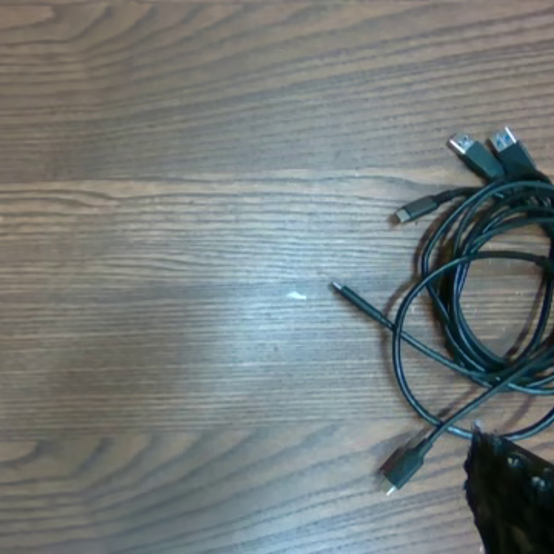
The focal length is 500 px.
Estimate how far from the lens the small plug seen at <405, 462> is. Use metres. Number only.
Answer: 0.300
Work out how much the end effector should move sideways and vertically to point at the small plug seen at <405, 462>. Use metres. Number only. Use signs: + is left and down.
Answer: [-0.104, +0.159]
